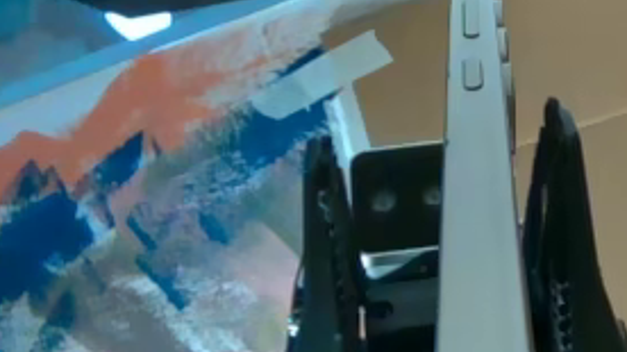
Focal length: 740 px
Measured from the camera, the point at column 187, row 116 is 99.7 centimeters away.
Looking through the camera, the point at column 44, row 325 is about 107.4 centimeters away.
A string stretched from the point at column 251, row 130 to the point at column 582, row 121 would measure 41.0 centimeters.
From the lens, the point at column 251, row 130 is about 95.8 centimeters away.
